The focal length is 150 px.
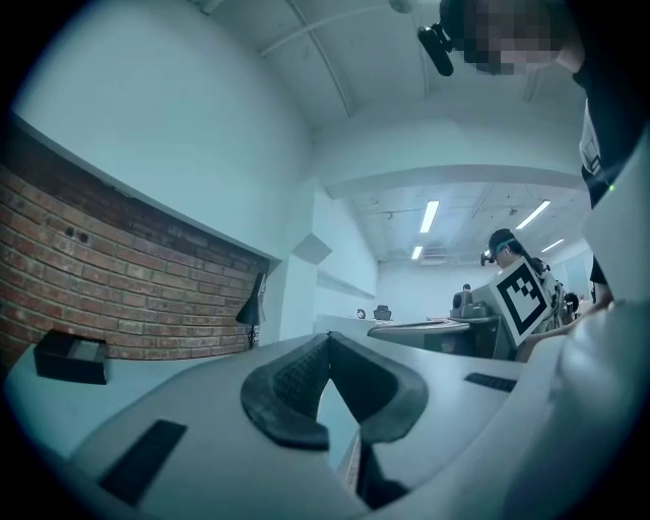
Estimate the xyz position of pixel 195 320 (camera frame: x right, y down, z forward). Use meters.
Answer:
(-0.680, 0.321, 0.616)

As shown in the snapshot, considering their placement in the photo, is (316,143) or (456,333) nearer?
(456,333)

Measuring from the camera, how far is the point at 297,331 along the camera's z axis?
1086mm

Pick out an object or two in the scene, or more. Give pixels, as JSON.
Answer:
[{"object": "black box", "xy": [71, 356]}]

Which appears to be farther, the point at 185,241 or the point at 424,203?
the point at 424,203

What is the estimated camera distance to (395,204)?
9.288 feet

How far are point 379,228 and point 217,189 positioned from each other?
3.598 metres

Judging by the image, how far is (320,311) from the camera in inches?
75.57

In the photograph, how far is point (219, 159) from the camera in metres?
0.626

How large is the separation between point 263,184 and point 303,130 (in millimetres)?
1039

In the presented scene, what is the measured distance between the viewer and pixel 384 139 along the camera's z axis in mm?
1165

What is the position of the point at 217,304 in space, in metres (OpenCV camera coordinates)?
(-0.625, 0.262, 0.750)

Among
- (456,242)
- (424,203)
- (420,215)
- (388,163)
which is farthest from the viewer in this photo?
(456,242)

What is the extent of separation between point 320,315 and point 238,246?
1099 mm

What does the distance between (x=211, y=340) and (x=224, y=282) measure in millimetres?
344

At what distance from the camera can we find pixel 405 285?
505.9 centimetres

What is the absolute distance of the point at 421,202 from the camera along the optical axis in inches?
105.02

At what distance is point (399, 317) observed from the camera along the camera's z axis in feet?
15.796
